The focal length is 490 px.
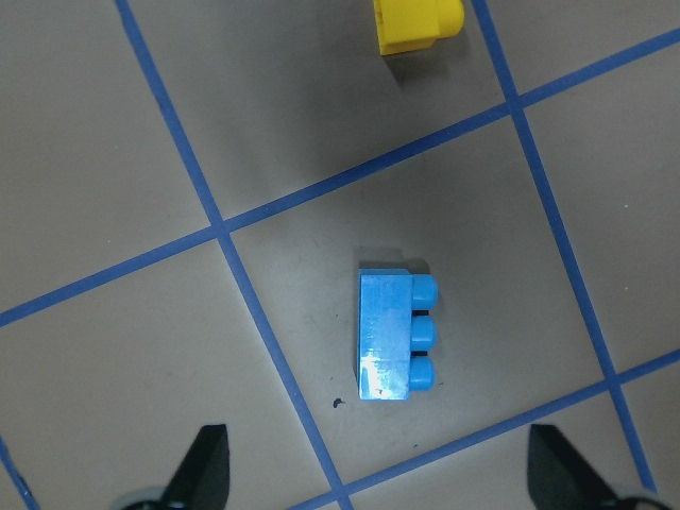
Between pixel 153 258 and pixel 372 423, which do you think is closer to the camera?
pixel 153 258

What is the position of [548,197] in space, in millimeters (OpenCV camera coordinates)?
(153, -43, 368)

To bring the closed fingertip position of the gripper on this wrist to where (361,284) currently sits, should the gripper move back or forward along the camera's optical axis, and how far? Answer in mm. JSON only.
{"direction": "forward", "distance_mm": 173}

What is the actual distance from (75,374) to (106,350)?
0.03m

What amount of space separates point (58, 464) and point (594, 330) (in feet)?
1.41

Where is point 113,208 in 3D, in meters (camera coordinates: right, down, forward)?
(-0.167, -0.033, 0.354)

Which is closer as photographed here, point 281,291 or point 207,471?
point 207,471

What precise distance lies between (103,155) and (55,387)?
0.585 feet

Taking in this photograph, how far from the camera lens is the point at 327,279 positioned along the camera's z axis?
0.37 m

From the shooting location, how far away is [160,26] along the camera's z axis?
33.9 cm

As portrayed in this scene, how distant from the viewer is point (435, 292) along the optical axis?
34.6cm

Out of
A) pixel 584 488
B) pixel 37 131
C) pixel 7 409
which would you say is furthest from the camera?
pixel 7 409

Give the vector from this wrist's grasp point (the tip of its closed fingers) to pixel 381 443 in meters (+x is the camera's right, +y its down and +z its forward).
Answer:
(0.018, 0.092, 0.229)

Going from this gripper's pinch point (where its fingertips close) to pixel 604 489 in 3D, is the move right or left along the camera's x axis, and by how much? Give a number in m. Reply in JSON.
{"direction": "right", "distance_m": 0.047}

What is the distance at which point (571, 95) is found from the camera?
359 millimetres

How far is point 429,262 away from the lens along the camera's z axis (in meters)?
0.37

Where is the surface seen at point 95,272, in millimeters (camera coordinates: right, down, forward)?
(-183, 14, 360)

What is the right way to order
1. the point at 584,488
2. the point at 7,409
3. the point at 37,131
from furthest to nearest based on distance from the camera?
1. the point at 7,409
2. the point at 37,131
3. the point at 584,488

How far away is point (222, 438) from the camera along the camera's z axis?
0.14m

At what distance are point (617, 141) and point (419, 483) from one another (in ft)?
1.01

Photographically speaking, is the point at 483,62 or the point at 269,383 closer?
the point at 483,62

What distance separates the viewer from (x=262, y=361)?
0.38 metres

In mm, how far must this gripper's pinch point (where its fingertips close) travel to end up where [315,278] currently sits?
214

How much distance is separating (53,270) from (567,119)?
1.286ft

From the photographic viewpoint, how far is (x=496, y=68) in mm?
354

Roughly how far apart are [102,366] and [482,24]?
14.75 inches

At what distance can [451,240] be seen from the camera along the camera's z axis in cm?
36.9
